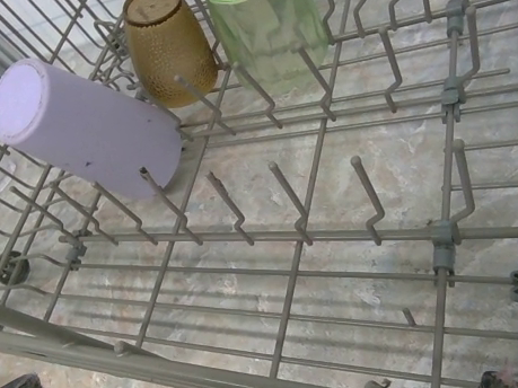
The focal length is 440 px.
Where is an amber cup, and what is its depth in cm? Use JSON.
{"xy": [169, 43], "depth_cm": 35.3}
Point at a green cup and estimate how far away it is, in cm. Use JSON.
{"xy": [266, 18], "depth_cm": 30.9}
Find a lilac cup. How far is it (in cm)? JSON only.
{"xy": [88, 123], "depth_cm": 30.7}
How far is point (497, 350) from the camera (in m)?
0.240
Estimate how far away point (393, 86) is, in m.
0.354
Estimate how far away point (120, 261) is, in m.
0.410
